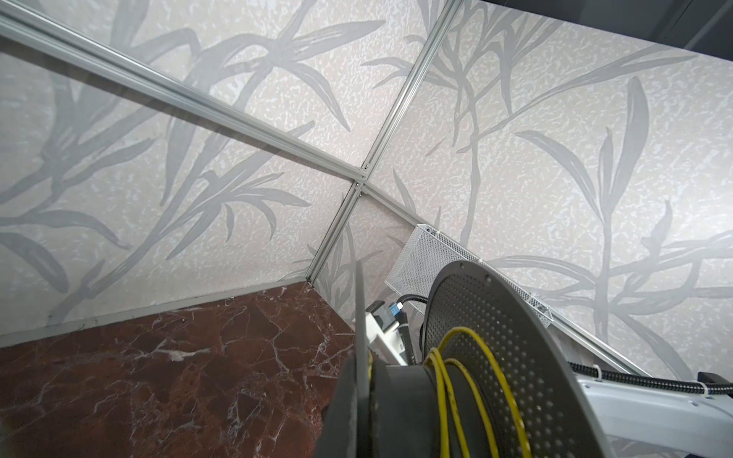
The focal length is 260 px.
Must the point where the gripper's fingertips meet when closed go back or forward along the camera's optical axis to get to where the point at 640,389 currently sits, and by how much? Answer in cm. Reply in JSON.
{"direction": "forward", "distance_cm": 19.5}

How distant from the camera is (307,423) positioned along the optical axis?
0.47m

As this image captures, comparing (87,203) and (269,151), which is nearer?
(87,203)

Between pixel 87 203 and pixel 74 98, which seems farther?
pixel 87 203

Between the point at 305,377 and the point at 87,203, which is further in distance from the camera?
the point at 305,377

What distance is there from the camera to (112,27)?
0.30m

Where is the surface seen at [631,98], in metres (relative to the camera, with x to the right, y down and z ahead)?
(0.583, -0.266, 0.564)

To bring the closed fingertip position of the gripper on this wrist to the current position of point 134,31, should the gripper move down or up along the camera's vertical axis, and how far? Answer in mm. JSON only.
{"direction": "up", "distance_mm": 278}

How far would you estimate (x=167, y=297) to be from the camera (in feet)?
1.79

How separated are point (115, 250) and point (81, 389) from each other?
0.622 feet

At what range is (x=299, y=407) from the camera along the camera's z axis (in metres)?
0.49

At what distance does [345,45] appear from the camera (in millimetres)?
558

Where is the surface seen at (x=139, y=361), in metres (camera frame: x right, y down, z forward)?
(-0.364, 0.201, 0.413)

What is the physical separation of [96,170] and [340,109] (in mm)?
471

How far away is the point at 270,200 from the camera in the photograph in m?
0.63

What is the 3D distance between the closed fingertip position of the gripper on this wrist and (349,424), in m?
0.03

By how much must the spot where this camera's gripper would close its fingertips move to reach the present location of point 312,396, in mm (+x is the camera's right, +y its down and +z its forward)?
(-107, 272, 433)

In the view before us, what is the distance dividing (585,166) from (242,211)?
0.80 m

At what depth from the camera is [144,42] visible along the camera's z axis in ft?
1.08

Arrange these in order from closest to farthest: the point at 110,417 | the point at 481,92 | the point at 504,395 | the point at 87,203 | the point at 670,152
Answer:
the point at 504,395 < the point at 110,417 < the point at 87,203 < the point at 670,152 < the point at 481,92

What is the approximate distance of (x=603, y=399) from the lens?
28.3 cm

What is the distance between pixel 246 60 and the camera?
16.84 inches

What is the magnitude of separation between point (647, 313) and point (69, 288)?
1074 millimetres

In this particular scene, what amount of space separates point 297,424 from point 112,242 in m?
0.42

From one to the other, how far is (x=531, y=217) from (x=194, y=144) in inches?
29.37

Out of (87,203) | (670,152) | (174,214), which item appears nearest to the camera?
(87,203)

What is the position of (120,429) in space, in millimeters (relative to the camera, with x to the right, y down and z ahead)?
(-322, 247, 338)
